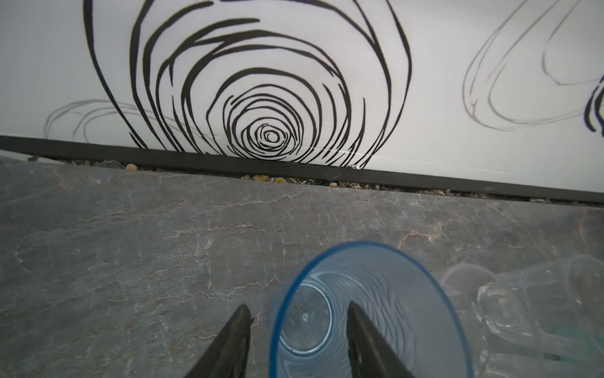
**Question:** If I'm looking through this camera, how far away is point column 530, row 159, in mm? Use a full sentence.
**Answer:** From the viewpoint of this photo, point column 530, row 159 is 317 millimetres away.

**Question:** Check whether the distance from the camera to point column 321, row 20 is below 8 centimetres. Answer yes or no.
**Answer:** No

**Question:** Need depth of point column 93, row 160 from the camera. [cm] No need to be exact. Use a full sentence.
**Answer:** In camera coordinates, point column 93, row 160 has a depth of 24 centimetres.

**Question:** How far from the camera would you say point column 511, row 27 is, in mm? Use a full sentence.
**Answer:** Point column 511, row 27 lies at roughly 172 millimetres from the camera.

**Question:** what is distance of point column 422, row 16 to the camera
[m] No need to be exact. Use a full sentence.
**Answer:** The distance from the camera to point column 422, row 16 is 0.16 metres.

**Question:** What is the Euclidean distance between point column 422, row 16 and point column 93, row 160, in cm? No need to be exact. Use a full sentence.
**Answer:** A string stretched from point column 422, row 16 to point column 93, row 160 would measure 35 centimetres.

